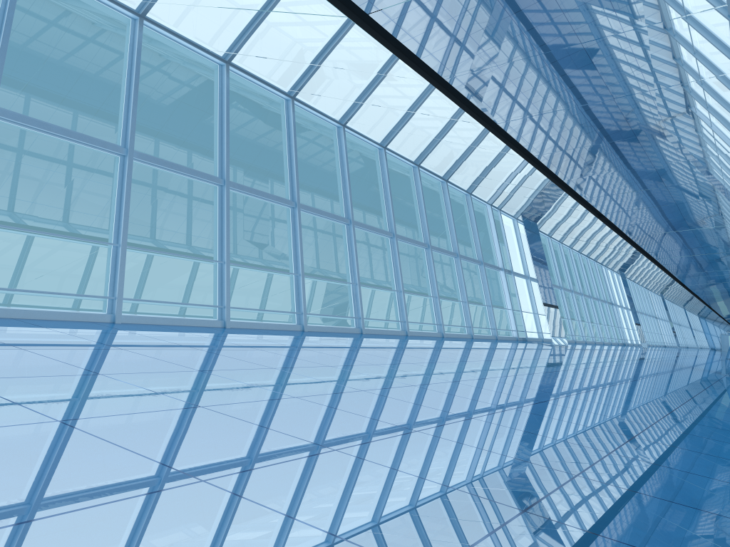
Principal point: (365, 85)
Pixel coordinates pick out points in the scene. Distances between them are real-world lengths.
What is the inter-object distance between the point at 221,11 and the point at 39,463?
6083mm

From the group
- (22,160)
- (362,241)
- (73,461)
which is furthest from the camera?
(22,160)

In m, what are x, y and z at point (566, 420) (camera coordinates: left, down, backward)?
(-1.75, 2.91, -5.24)

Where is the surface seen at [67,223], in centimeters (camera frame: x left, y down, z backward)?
(2666, 1235, -5406)

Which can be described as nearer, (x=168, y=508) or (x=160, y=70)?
(x=168, y=508)

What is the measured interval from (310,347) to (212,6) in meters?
4.72

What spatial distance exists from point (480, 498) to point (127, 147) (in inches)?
286

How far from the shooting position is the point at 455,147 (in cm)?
1251

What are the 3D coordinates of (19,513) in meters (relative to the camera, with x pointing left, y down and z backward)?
(1.08, 1.34, -1.89)

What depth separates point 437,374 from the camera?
716 cm

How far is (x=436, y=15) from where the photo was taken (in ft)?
21.1

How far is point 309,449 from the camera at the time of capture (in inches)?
123

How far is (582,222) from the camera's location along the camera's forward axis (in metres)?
18.5

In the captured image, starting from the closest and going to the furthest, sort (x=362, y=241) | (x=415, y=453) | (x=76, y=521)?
1. (x=76, y=521)
2. (x=415, y=453)
3. (x=362, y=241)

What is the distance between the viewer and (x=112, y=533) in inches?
72.9

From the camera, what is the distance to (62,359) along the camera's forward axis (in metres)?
4.61

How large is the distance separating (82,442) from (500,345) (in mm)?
14796

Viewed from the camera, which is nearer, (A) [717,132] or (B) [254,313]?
(A) [717,132]

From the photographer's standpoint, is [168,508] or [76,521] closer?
[76,521]

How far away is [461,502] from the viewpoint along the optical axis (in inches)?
104

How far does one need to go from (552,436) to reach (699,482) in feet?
3.37

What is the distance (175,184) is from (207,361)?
49511 millimetres

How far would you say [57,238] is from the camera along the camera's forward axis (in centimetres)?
5368
